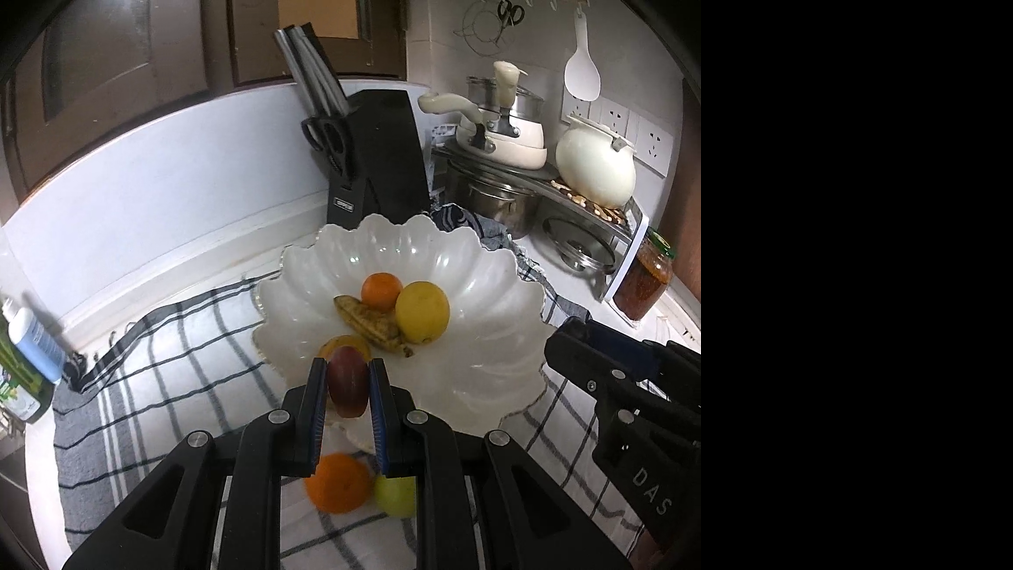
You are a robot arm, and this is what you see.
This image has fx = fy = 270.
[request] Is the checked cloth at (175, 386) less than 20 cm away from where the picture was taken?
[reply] nope
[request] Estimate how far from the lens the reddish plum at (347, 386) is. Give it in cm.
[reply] 10.7
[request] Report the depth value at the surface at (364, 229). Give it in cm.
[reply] 33.1
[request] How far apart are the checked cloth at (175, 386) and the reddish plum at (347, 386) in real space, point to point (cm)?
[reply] 24.2
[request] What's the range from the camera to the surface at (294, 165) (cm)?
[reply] 37.3
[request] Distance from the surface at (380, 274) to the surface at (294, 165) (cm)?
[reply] 22.9
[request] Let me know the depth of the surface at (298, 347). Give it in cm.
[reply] 24.6
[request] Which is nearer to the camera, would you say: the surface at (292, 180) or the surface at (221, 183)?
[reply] surface at (221, 183)
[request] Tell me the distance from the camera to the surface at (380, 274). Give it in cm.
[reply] 29.2
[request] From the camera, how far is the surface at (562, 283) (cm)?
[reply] 33.7
